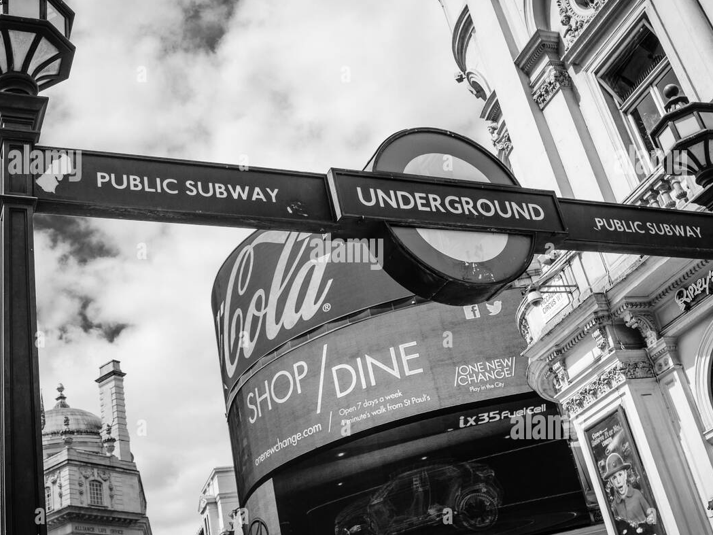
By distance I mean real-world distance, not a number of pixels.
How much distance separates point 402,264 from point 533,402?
26216mm

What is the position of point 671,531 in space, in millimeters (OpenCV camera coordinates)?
(4661, 3909, 11817)

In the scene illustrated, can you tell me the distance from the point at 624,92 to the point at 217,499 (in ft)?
202

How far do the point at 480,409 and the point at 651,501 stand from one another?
55.4ft

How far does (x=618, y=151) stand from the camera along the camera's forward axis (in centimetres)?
1416

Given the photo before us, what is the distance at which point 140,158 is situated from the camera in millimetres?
4233

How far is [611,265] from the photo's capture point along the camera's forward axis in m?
13.5

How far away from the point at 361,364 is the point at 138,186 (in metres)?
27.1

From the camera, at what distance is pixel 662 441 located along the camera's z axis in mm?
12413

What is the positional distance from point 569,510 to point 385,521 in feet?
21.2

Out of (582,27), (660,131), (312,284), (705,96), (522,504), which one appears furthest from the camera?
(312,284)

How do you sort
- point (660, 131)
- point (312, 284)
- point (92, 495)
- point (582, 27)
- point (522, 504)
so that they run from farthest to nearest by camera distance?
point (92, 495), point (312, 284), point (522, 504), point (582, 27), point (660, 131)

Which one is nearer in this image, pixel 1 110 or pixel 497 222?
pixel 1 110

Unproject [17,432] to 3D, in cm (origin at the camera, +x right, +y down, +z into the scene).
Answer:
(-138, 67, 324)

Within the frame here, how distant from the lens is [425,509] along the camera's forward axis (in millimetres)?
28533

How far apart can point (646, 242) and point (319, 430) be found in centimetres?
2605

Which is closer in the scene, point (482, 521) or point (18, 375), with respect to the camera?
point (18, 375)

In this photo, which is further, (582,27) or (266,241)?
(266,241)

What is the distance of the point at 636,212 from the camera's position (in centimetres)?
576

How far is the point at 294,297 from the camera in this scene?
3336cm

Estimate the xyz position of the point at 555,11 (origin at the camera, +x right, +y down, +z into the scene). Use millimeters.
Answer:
(3976, -5101, 16150)

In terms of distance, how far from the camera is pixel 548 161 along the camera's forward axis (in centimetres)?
1535

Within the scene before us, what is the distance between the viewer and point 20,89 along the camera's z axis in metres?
4.13
